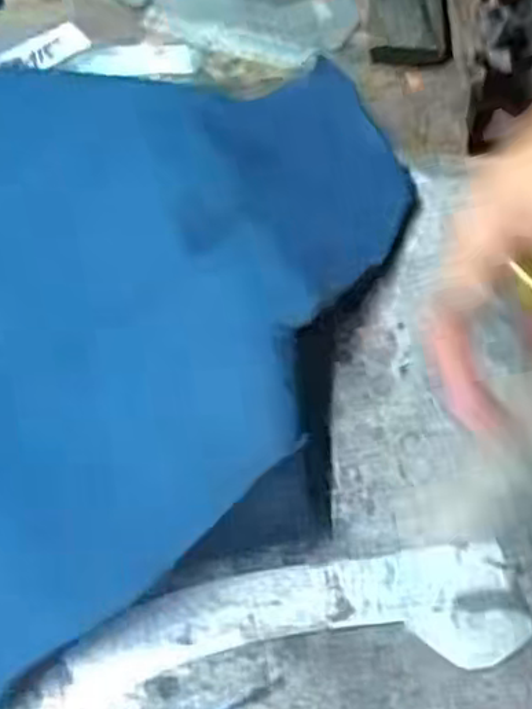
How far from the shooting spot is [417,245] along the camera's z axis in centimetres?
50.4

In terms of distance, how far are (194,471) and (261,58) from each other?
0.306 metres

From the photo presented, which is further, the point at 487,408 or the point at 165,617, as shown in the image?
the point at 165,617

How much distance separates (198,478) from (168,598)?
4.31 inches

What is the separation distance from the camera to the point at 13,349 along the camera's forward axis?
51.3 cm

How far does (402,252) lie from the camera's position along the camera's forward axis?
1.645ft

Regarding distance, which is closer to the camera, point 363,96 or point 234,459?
point 234,459

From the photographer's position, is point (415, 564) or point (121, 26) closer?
point (415, 564)

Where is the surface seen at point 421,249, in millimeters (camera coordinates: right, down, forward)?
(88, -59, 504)

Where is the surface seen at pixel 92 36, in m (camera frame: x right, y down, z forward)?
(-0.128, -0.233, 0.647)

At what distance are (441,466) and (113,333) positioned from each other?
0.203 meters

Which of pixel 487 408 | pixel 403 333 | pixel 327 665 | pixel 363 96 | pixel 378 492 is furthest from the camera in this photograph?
pixel 363 96

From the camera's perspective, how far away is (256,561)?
420mm

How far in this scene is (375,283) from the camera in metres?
0.493

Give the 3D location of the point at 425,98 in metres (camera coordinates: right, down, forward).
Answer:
(0.109, -0.175, 0.612)

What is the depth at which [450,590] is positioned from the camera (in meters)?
0.410

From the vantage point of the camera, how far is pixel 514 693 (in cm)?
38.7

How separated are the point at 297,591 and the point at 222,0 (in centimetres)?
45.4

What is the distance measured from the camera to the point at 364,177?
0.525 meters

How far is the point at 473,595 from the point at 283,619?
0.293ft

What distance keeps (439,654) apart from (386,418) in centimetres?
12.1

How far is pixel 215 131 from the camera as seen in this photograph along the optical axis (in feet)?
1.767

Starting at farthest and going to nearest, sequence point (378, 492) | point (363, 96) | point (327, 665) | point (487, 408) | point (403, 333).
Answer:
point (363, 96) → point (403, 333) → point (378, 492) → point (327, 665) → point (487, 408)
